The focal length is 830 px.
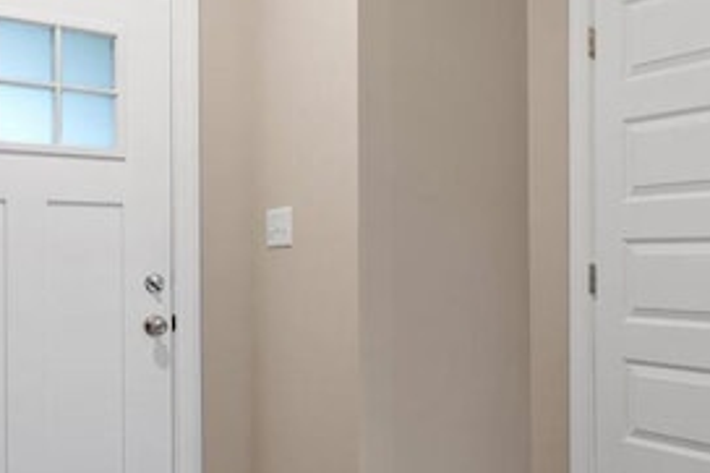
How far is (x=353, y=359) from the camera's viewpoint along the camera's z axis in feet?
8.20

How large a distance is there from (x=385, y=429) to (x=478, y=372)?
40cm

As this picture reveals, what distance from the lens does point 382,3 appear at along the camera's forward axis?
2556 mm

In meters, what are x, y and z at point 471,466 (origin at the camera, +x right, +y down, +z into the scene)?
(0.38, 0.75, 2.67)

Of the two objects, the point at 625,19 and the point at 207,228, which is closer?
the point at 625,19

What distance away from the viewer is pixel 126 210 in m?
2.81

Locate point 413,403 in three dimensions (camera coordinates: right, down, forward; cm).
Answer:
(19, 52, 257)

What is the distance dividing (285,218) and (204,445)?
0.85 metres

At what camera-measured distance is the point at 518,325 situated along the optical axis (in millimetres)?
2793

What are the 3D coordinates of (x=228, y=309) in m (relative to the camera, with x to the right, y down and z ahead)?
(-0.44, 0.26, 3.00)

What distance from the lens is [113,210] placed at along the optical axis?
279 cm

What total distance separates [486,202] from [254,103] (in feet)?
3.05

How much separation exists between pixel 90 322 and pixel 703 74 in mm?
2009

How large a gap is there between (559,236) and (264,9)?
1313 millimetres

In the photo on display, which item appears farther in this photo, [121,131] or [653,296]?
[121,131]

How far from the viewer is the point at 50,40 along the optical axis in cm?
273

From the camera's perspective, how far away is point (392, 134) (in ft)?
8.41

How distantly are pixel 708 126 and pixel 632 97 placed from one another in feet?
0.90

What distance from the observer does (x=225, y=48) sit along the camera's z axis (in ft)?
9.96

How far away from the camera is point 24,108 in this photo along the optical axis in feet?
8.77
